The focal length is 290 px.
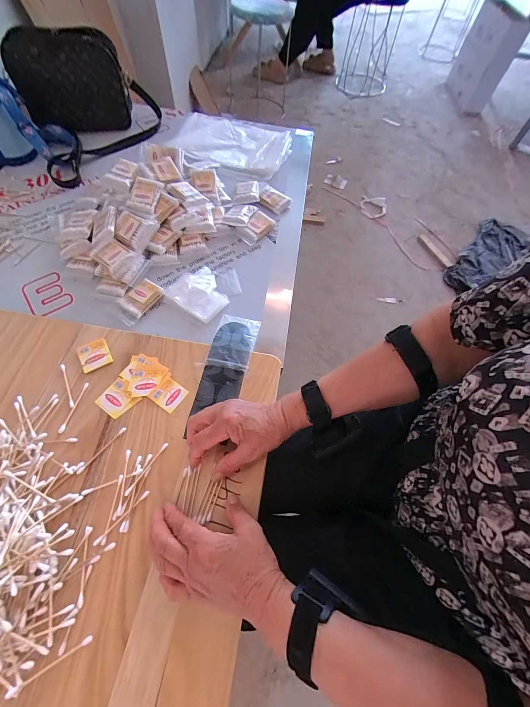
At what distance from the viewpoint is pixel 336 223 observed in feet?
4.535

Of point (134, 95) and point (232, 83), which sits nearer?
point (134, 95)

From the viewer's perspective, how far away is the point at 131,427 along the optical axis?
1.271 ft

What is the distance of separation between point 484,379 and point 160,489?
0.350 m

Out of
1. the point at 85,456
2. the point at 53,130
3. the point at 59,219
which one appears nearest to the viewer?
the point at 85,456

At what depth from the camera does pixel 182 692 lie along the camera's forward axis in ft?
0.893

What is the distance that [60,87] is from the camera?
0.710m

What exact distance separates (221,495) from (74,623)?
17.8 centimetres

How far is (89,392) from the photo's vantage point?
408 millimetres

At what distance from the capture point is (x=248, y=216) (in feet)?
2.096

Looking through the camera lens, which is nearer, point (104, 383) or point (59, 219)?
point (104, 383)

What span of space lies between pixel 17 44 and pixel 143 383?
850 millimetres

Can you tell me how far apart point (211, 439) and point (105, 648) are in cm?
21.6

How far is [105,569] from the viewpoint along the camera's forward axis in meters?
0.312

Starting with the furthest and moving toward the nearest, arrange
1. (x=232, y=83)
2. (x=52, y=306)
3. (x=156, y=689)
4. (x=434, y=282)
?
(x=232, y=83) → (x=434, y=282) → (x=52, y=306) → (x=156, y=689)

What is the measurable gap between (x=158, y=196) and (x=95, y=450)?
19.30 inches

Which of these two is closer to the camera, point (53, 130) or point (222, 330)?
point (222, 330)

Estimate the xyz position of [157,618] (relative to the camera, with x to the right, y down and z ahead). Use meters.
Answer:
(-0.108, 0.267, 0.294)

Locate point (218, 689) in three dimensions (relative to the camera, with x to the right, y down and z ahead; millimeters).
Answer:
(-44, 316, 275)

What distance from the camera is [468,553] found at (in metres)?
0.214

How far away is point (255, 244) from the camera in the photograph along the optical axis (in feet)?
2.082

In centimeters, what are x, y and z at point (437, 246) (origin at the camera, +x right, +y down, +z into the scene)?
(78.6, -48.7, 132.9)

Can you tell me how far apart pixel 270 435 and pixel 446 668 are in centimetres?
22.2
